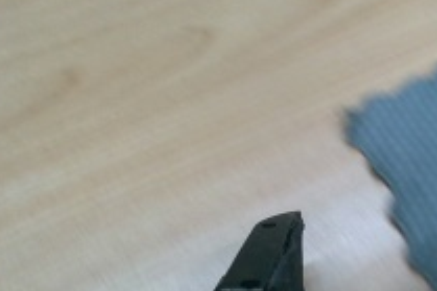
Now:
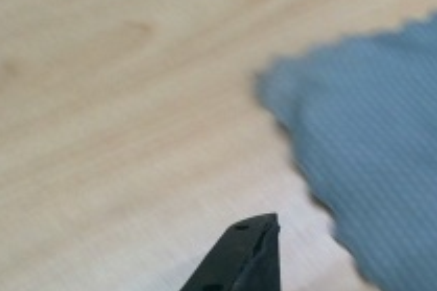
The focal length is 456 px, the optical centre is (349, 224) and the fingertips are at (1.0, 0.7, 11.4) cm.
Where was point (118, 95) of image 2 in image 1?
[176, 106]
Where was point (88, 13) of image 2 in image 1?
[150, 18]
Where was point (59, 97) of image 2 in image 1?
[117, 108]
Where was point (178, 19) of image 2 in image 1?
[241, 24]
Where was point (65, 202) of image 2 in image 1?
[119, 221]
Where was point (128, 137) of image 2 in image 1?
[186, 152]
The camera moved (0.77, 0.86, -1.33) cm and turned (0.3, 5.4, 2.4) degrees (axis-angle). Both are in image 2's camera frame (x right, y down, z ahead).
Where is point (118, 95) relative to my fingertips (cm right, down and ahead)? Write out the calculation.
Match in image 1: (176, 106)
Lens distortion: small
Corrected for the turn = (176, 106) rotated by (-0.3, -5.4, -2.4) degrees = (120, 112)
Shift in y = 112 - 95 = 17 px
Pixels from centre = 112 - 224 = -112 px
Depth = (focal length × move down - pixels from centre × move ahead) / shift = (456 × 0.86 - (-112) × (-1.33)) / 17 = (392.16 - 148.96) / 17 = 243.2 / 17 = 14.3 cm
Right of the camera = (x - centre x) × depth / focal length = (118 - 349) × 14.3 / 456 = -7.2 cm
Down from the camera = (y - centre y) × depth / focal length = (95 - 224) × 14.3 / 456 = -4.0 cm
Offset = (right, down, depth) - fingertips = (-7.2, -4.0, 14.3) - (1.0, 0.7, 11.4) = (-8.2, -4.7, 2.9) cm
Between the fingers? no
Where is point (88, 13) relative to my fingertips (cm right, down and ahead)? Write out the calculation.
Match in image 1: (150, 18)
Lens distortion: small
Corrected for the turn = (150, 18) rotated by (-0.3, -5.4, -2.4) degrees = (88, 21)
Shift in y = 21 - 13 = 8 px, too small to triangulate
Depth ≈ 15.5 cm
Right of the camera ≈ -9.0 cm
Down from the camera ≈ -7.3 cm
Offset = (right, down, depth) - fingertips = (-9.0, -7.3, 15.5) - (1.0, 0.7, 11.4) = (-10.0, -8.0, 4.1) cm
Between the fingers? no
